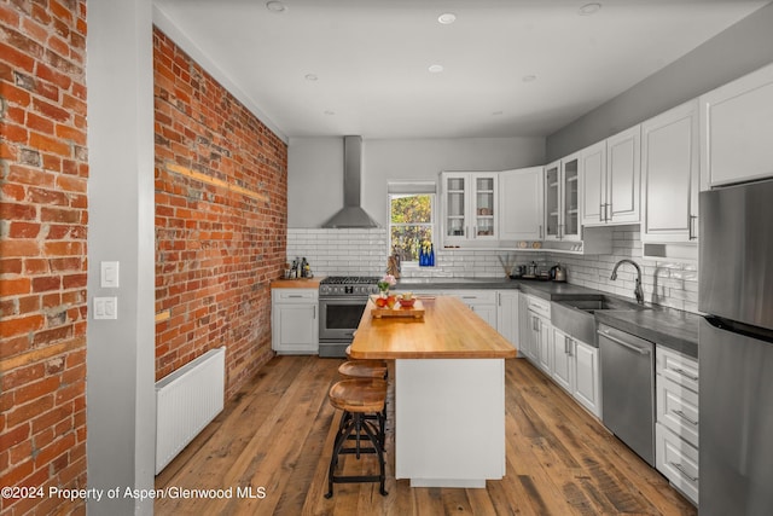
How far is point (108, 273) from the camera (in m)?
2.031
